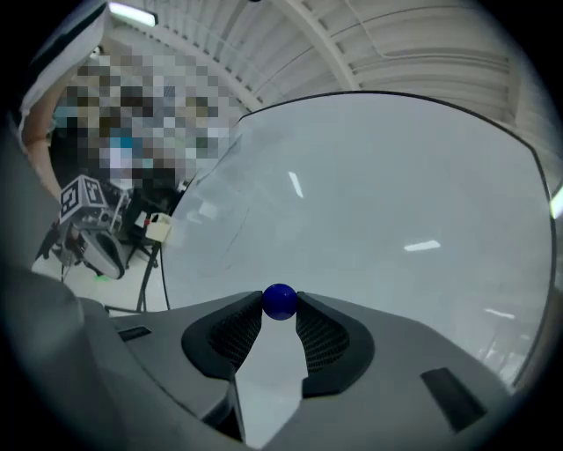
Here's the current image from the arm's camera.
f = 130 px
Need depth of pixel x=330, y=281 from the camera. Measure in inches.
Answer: The camera is 6.3 inches from pixel x=330, y=281.
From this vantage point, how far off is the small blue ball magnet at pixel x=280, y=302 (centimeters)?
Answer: It's roughly 9.9 centimeters from the lens.
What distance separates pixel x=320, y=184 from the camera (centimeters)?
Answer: Estimated at 22.4 centimeters.
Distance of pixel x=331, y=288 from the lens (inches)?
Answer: The depth is 6.1 inches.
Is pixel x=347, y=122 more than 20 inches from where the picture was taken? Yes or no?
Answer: No
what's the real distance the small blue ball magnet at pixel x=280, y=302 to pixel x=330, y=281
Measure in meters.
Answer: That's roughly 0.090 meters.
